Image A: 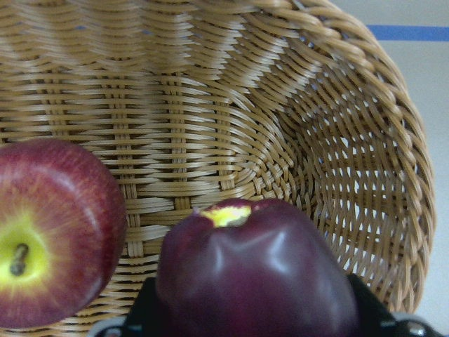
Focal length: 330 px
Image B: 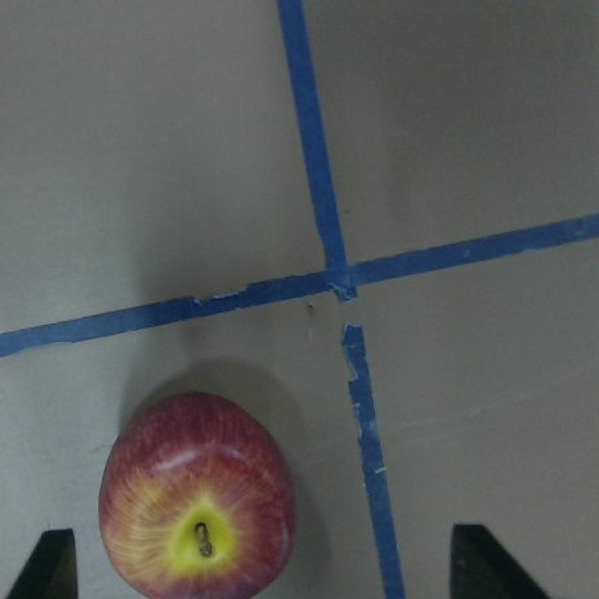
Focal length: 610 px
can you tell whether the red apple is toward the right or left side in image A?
left
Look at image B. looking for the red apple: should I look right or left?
left
